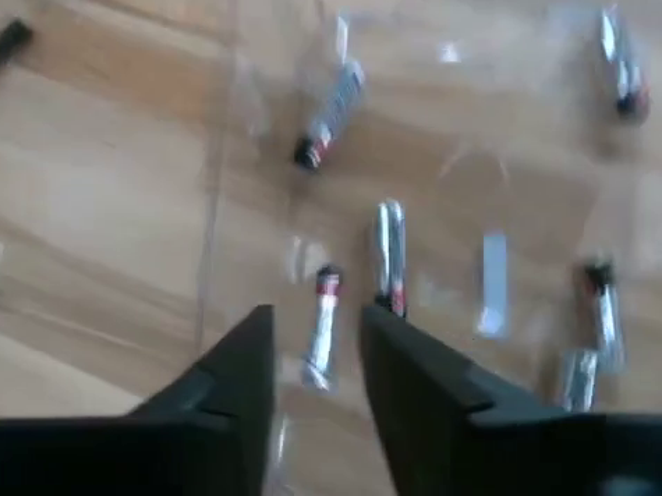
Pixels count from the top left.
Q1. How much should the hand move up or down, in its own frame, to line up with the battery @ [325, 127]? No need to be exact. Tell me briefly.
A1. It's 33 mm up.

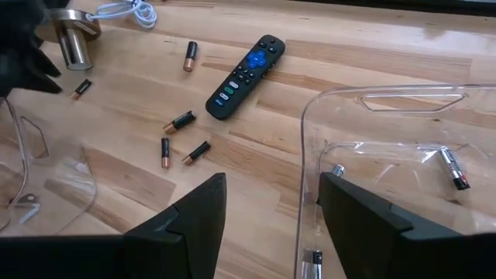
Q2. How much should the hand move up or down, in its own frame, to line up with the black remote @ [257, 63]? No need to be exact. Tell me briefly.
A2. It's 33 mm up.

